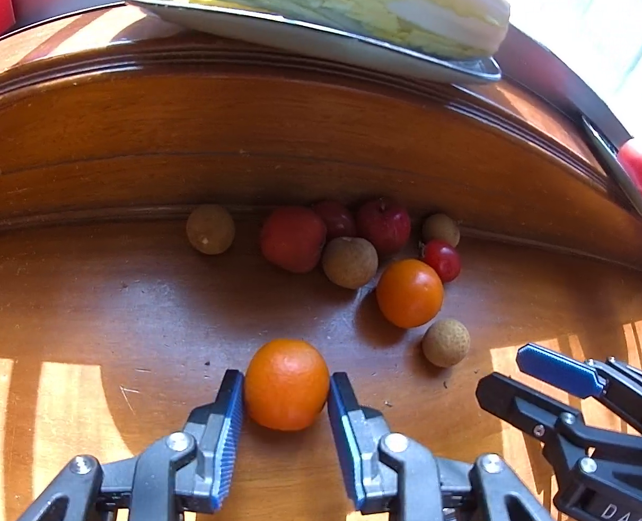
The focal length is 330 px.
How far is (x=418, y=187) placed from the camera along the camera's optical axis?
17.9 centimetres

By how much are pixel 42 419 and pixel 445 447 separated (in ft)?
0.645

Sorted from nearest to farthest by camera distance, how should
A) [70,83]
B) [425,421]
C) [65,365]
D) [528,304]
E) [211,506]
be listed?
[211,506] < [70,83] < [65,365] < [425,421] < [528,304]

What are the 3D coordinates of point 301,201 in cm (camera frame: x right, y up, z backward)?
(-1.0, 3.2, -17.6)

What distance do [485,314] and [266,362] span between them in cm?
15.1

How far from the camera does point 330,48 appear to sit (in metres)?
0.074

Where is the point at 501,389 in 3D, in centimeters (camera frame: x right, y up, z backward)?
(8.2, -5.4, -12.0)

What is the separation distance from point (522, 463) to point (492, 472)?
13.5 centimetres

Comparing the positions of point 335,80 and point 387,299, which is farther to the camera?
point 387,299

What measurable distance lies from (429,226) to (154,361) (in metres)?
0.169

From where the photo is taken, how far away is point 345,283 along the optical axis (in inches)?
6.20

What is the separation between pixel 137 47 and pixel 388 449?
0.163 m

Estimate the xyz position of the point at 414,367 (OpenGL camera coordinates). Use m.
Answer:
(0.049, -0.054, -0.156)

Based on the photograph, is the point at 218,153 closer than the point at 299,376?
No

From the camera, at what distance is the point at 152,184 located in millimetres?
145

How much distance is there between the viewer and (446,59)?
107 mm

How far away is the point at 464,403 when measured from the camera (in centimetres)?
15.3

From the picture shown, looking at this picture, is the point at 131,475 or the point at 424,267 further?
the point at 424,267

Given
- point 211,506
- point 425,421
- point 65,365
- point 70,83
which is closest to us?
point 211,506

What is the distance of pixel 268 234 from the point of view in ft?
0.487

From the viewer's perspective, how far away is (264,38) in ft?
0.241

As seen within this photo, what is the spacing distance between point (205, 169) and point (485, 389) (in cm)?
16.7

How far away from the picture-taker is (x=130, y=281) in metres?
0.139
